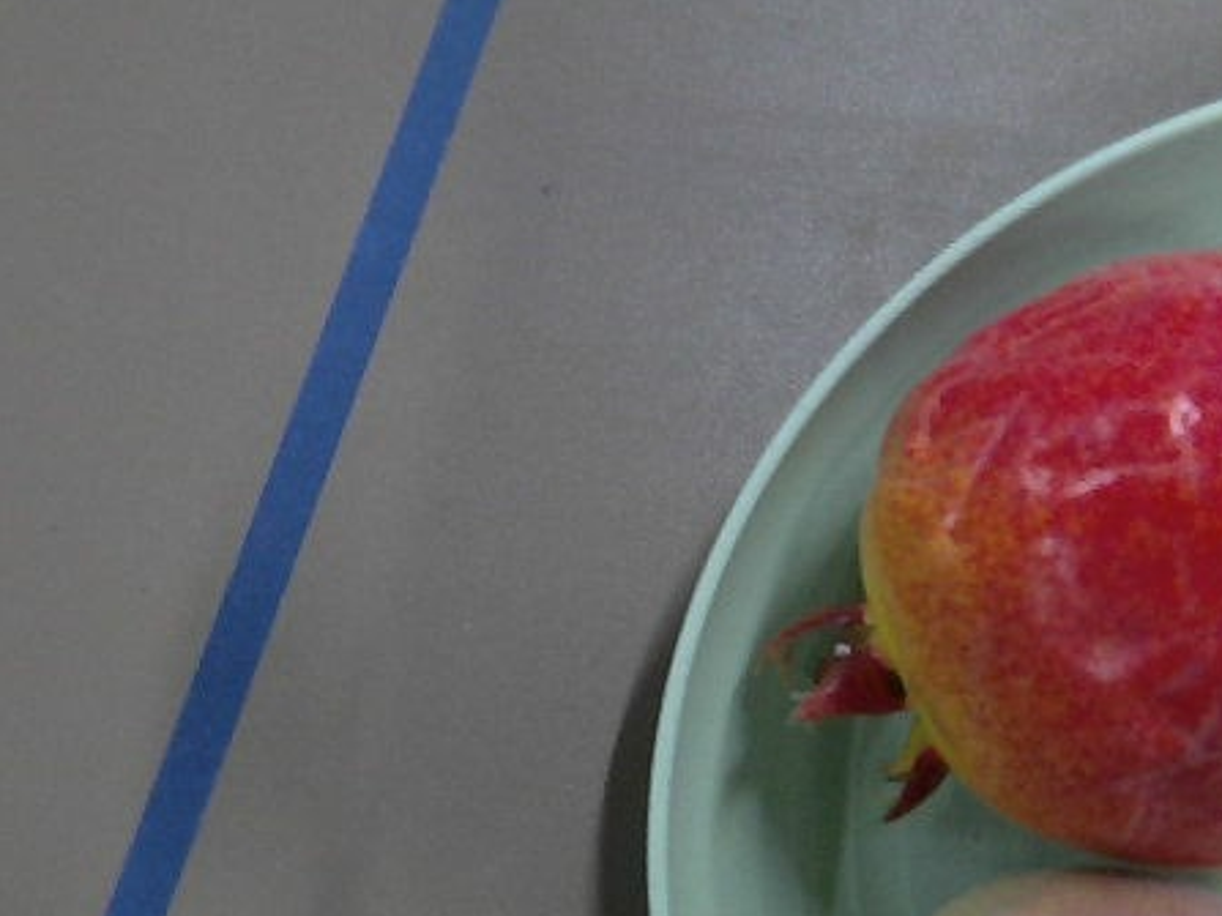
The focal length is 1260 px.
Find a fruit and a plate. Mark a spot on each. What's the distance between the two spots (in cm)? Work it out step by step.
Fruit: pixel (1127, 534), depth ≈ 15.0 cm
Plate: pixel (785, 890), depth ≈ 19.9 cm
Gap in the image plane ≈ 6.2 cm
Depth gap = 19.9 - 15.0 = 4.9 cm
Distance = √(gap in the image plane² + depth gap²) = √(6.2² + 4.9²) = 7.9 cm
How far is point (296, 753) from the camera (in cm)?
21.6
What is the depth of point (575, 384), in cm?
22.4
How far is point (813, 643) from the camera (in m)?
0.203
